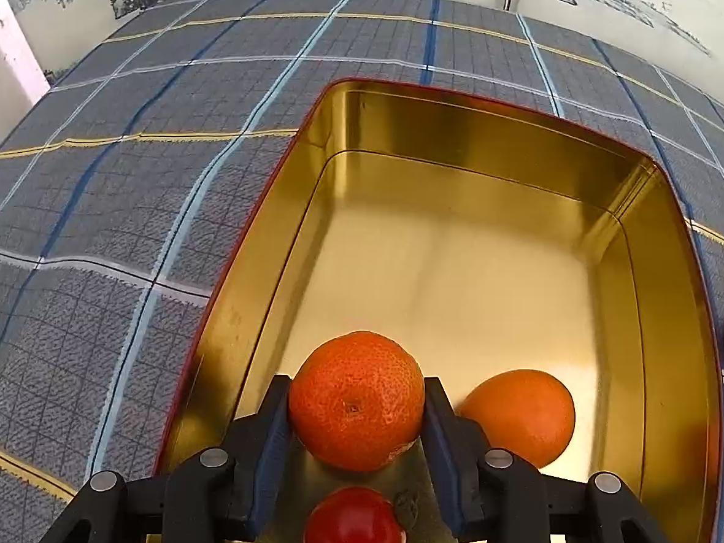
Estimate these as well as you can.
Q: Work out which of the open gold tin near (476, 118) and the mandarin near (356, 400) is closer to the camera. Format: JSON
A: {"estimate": "mandarin"}
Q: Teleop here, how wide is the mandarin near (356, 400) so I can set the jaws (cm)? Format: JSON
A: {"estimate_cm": 4.0}
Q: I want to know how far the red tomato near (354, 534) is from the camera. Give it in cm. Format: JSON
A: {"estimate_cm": 9.0}
